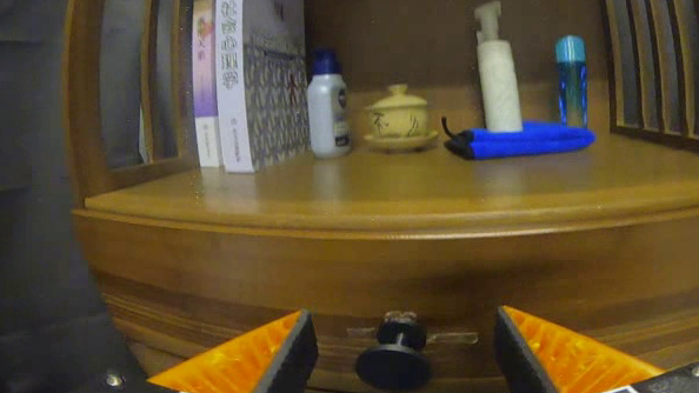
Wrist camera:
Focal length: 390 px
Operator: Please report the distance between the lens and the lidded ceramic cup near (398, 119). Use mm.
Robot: The depth is 398 mm.
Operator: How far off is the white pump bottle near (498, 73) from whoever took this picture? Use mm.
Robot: It's about 396 mm away.
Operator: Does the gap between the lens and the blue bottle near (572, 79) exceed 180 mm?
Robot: Yep.
